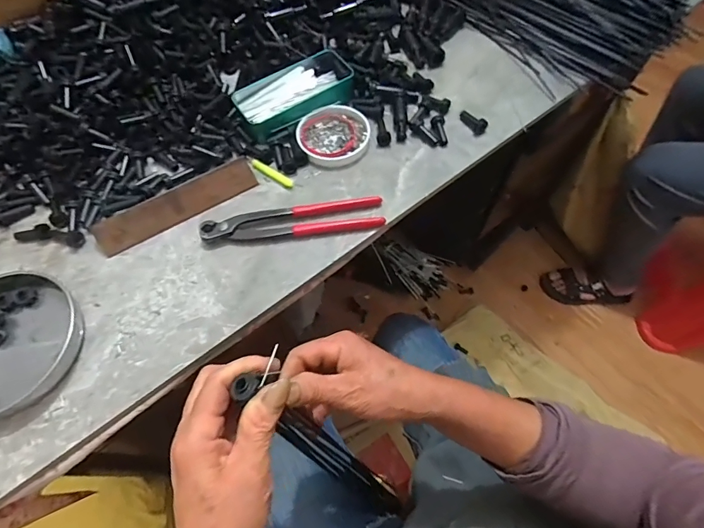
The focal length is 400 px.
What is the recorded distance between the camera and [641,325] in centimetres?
126.7

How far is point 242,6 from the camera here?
63.0cm

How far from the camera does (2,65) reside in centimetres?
54.8

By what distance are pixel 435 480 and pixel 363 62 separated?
558mm

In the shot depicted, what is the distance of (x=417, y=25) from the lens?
608 mm

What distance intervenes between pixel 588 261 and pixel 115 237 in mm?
1354

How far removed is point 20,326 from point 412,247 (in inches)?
40.74

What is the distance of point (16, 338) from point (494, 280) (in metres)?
1.19

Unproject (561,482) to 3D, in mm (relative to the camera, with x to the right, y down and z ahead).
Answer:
(160, 167, 307)

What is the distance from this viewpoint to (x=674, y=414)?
1.16 m

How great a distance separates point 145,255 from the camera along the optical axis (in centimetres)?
44.6

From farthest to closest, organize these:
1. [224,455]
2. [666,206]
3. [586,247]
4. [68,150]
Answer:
[586,247], [666,206], [68,150], [224,455]

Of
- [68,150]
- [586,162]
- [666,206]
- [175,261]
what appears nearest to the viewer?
[175,261]

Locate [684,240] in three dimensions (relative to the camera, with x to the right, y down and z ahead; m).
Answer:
(0.874, -0.061, 1.057)

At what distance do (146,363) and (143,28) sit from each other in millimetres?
500

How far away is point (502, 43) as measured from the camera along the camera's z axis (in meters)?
0.59

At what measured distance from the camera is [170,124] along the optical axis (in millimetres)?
526

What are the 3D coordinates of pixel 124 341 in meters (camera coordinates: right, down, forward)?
(-0.226, 0.077, 0.400)

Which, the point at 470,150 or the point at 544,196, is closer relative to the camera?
the point at 470,150

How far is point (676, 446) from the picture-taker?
1.12 m

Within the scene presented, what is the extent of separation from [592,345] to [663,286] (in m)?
0.29

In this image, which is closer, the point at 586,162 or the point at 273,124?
the point at 273,124

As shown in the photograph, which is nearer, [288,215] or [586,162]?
[288,215]
